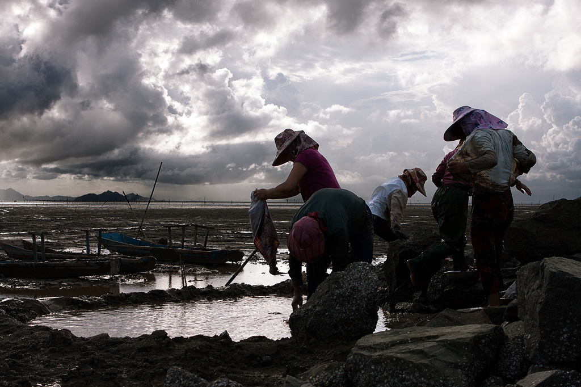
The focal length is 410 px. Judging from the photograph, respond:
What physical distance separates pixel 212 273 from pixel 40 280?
394 centimetres

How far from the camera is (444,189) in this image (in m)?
4.23

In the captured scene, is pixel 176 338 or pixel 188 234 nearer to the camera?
pixel 176 338

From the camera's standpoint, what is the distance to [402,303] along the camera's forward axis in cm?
530

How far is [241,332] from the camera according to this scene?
432 cm

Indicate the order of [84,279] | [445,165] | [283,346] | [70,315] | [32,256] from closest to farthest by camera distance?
[283,346]
[445,165]
[70,315]
[84,279]
[32,256]

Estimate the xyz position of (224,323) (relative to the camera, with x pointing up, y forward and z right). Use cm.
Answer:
(-149, 472, -75)

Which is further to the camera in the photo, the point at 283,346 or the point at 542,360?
the point at 283,346

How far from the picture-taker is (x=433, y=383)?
7.06 feet

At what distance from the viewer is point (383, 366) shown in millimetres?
2287

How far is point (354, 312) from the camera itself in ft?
10.9

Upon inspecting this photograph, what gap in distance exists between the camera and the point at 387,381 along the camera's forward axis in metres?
2.25

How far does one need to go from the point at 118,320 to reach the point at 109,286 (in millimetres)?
4297

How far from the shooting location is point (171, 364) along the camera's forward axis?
9.92 ft

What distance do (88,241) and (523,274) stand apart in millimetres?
11539

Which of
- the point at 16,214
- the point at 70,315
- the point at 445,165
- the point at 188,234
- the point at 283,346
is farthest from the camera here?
the point at 16,214

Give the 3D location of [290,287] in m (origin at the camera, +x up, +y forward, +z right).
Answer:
(-1.64, 7.21, 0.00)

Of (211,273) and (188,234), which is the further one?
(188,234)

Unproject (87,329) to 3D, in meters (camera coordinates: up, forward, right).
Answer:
(-1.53, 4.64, -2.28)

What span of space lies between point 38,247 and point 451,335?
13551 mm

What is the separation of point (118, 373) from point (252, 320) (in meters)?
2.07

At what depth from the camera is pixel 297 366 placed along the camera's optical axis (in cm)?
299

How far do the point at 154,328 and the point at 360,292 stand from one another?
2.52m
